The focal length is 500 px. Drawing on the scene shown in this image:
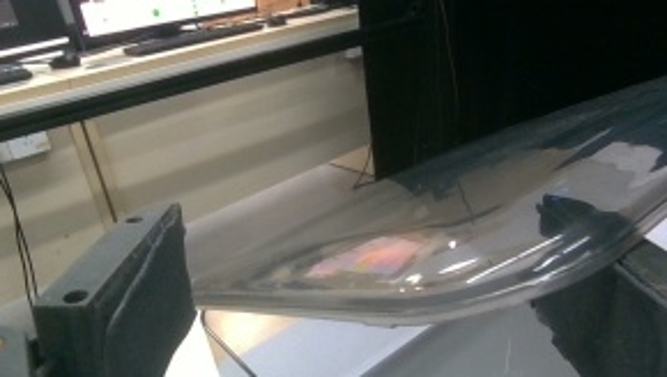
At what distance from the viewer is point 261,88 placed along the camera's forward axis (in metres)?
1.564

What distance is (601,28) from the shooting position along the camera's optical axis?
119.5 centimetres

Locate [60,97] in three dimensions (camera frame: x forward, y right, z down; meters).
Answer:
(0.905, -0.505, -0.169)

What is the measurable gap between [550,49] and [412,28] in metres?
0.358

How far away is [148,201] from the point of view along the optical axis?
4.630 feet

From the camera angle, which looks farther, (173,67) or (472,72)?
(472,72)

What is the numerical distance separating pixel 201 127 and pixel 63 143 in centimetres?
38.4

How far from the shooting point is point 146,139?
136.3 centimetres

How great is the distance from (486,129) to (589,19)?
1.358 ft

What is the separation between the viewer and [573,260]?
0.075 meters

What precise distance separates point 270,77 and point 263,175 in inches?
12.64

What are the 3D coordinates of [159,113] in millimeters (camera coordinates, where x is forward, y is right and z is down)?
(1370, -482, -207)

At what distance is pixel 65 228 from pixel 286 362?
1.163m

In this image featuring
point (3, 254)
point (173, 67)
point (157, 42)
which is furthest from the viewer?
point (157, 42)

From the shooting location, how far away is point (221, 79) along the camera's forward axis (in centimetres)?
105.8

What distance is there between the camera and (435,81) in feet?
4.697

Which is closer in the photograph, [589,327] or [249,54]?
[589,327]

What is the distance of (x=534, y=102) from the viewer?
4.651 feet

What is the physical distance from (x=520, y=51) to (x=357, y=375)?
4.306 ft

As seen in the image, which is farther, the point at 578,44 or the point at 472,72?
the point at 472,72

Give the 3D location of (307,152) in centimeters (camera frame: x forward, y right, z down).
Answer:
(175.2, -9.4, -12.4)

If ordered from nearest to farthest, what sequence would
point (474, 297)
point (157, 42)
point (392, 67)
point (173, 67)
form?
point (474, 297), point (173, 67), point (392, 67), point (157, 42)

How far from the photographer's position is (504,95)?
4.936 ft
